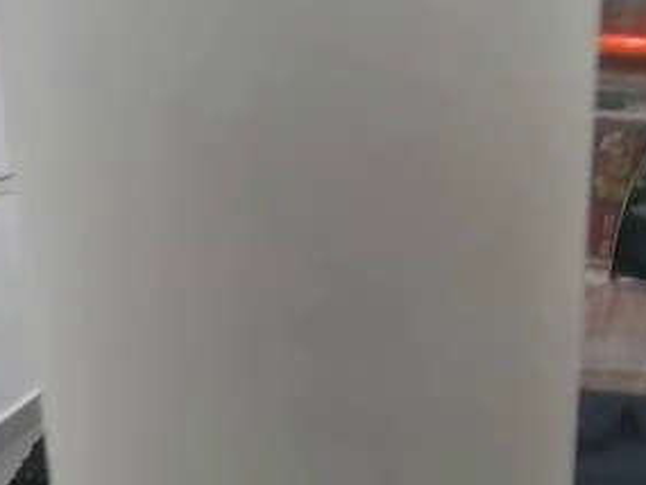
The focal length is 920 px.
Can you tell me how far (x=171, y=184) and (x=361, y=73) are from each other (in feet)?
0.04

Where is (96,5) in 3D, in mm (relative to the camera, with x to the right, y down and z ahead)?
(-12, -13, 54)

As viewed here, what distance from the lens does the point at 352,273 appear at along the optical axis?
0.05 metres

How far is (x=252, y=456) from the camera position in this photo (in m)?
0.06

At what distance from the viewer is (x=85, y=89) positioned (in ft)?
0.18

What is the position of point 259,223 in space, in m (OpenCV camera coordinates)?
(-0.003, -0.001, 0.054)

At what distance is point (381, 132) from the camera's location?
0.05 meters

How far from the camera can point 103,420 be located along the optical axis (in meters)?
0.06

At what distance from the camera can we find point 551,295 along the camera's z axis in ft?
0.18

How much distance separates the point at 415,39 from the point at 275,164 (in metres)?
0.01

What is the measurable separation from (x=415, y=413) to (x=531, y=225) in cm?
1.4

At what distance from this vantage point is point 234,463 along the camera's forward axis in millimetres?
55

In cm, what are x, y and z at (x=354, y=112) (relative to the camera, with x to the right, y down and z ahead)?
(0.2, -0.7, 5.3)

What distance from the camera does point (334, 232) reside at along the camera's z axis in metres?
0.05

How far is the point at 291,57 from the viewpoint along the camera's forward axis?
52 mm

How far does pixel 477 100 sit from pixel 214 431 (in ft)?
0.08
